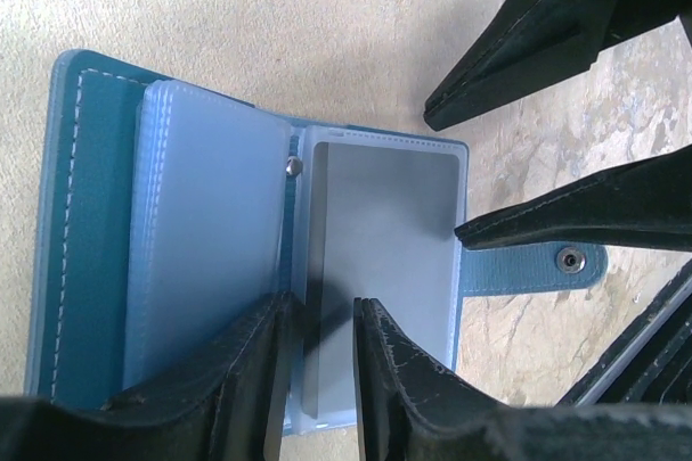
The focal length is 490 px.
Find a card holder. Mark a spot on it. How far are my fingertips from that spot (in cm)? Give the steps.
Where the fingertips would meet: pixel (321, 307), depth ≈ 14.8 cm
Card holder: pixel (177, 214), depth ≈ 9.9 cm
Forward = object depth − fingertip depth = 9.9 − 14.8 = -4.9 cm
Right of the fingertips ≈ -2.7 cm
Down from the fingertips ≈ -2.7 cm
Distance = √(forward² + right² + down²) = √((-4.9)² + (-2.7)² + (-2.7)²) = 6.2 cm
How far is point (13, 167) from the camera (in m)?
0.116
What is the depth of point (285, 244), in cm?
14.7
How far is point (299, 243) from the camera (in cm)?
14.9
